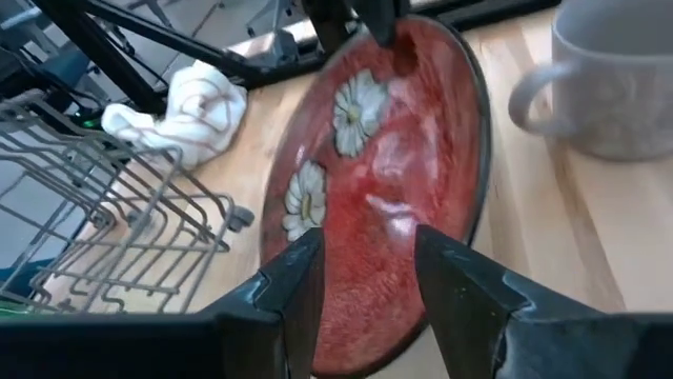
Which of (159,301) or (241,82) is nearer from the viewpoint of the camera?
(159,301)

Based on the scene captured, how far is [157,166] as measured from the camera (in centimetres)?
45.9

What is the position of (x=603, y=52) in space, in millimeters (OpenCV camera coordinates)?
(199, -102, 251)

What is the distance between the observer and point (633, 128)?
227 millimetres

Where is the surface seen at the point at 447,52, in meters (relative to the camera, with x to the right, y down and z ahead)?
(0.059, -0.072, 0.178)

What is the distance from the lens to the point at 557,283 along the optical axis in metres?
0.225

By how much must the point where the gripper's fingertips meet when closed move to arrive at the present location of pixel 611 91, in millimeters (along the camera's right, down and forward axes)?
(165, -81, 106)

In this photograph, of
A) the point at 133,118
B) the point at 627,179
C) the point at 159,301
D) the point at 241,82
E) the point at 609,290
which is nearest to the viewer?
the point at 609,290

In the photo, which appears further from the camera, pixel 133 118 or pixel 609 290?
pixel 133 118

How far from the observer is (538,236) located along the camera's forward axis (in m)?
0.250

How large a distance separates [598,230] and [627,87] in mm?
95

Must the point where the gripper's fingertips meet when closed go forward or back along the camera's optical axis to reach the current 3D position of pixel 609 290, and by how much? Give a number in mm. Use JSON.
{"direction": "forward", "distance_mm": 102}

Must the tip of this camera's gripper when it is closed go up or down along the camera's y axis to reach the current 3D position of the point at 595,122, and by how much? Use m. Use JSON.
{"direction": "up", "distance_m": 0.064}

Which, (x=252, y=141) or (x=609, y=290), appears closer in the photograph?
(x=609, y=290)

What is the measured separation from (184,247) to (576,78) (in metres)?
0.385

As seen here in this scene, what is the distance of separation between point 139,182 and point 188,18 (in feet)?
10.695

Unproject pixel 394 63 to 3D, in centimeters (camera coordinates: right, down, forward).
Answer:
(3.8, -8.1, 22.2)

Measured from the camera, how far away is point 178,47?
1.728 feet

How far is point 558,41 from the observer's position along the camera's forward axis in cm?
23.8

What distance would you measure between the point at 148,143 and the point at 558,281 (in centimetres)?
45.3

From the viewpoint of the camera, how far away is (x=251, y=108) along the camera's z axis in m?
0.534

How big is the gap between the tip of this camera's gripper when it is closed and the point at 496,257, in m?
0.182

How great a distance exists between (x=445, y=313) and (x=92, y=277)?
43.6 cm

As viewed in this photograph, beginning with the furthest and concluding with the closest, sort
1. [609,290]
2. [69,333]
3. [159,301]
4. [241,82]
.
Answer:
[241,82]
[159,301]
[609,290]
[69,333]

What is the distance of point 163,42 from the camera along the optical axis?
52.0 centimetres

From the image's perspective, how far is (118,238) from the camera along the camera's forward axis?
1.411 feet

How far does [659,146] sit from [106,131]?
56.9 centimetres
